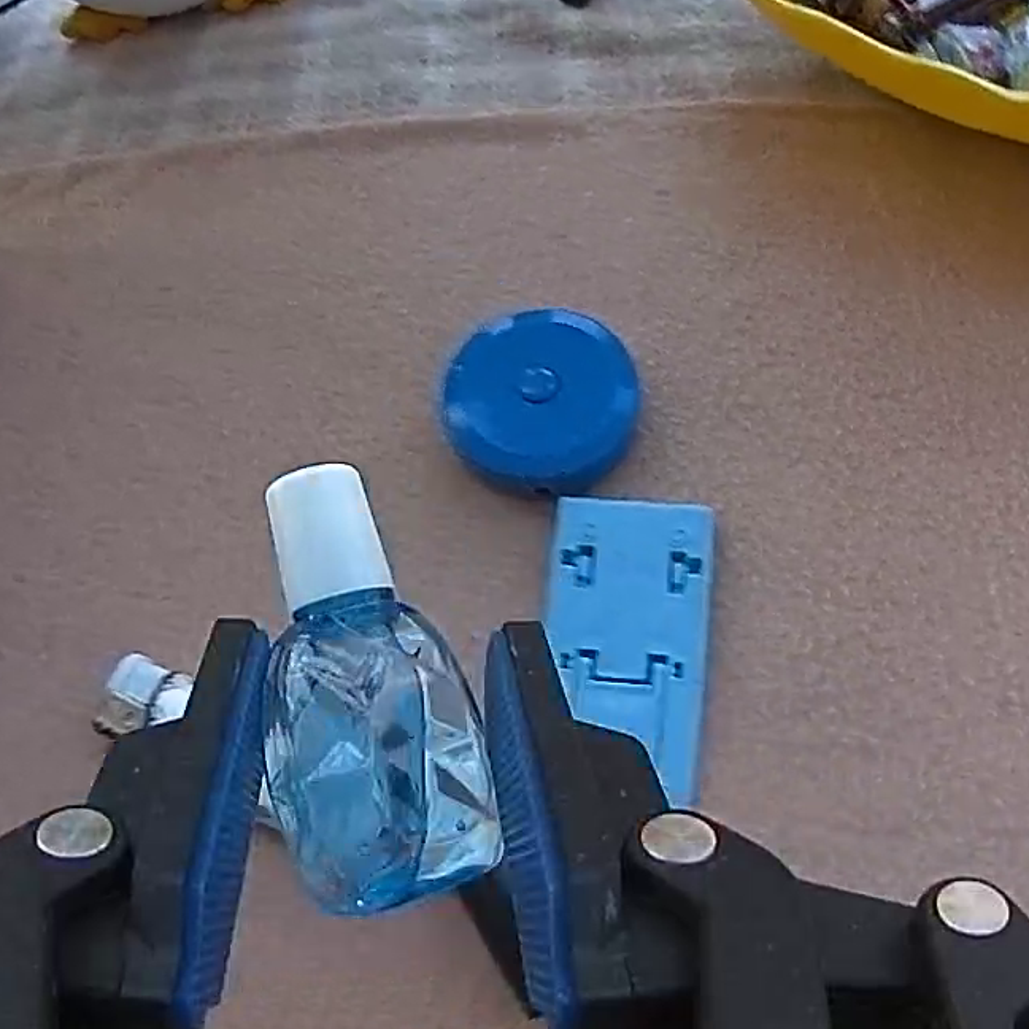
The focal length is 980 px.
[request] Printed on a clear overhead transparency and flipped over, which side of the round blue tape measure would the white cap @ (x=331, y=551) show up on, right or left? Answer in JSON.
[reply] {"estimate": "right"}
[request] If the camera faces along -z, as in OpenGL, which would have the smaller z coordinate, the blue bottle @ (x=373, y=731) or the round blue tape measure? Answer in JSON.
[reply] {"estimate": "the round blue tape measure"}
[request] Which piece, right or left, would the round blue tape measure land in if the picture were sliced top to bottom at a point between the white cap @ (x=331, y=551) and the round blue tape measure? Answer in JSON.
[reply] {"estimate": "right"}
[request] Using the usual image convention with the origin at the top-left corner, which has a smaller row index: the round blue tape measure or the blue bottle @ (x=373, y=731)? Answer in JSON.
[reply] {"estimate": "the round blue tape measure"}
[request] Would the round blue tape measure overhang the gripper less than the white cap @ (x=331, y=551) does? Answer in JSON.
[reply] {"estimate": "no"}
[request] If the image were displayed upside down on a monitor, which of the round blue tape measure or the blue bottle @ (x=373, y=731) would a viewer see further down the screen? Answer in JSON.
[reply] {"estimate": "the round blue tape measure"}
